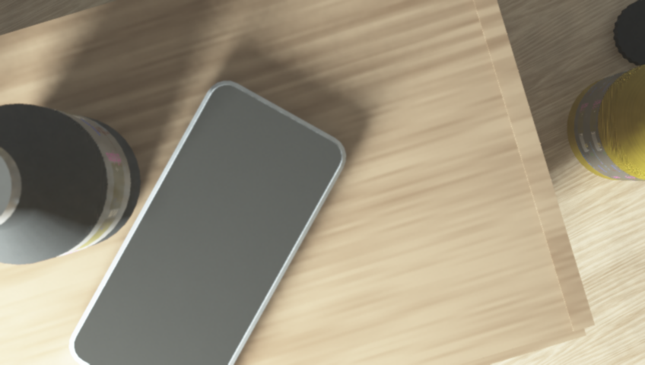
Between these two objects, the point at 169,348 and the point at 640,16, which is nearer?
the point at 169,348

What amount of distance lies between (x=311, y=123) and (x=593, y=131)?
0.54 meters

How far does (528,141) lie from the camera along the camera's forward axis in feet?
2.45

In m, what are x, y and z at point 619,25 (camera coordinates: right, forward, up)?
(0.247, 1.367, 0.130)

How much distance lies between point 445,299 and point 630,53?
66.9cm

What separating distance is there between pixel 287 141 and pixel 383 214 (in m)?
0.06

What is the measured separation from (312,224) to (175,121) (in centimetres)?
7.8

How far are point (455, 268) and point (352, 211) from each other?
0.175 feet

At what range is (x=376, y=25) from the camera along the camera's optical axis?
2.453ft

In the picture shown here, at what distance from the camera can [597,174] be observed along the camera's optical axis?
1.37 meters

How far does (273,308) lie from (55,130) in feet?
0.61

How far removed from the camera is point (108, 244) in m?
0.75

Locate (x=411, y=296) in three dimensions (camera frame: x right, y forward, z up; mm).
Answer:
(40, 749, -52)

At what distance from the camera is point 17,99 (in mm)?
748

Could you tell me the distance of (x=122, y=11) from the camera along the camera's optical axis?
748 mm

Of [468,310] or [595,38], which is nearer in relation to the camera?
[468,310]

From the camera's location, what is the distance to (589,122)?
4.161 feet

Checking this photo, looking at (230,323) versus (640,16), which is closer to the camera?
(230,323)

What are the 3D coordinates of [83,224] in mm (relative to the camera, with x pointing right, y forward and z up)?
(-88, 607, -16)

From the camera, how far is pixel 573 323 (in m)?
0.75

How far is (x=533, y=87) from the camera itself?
1.38 meters
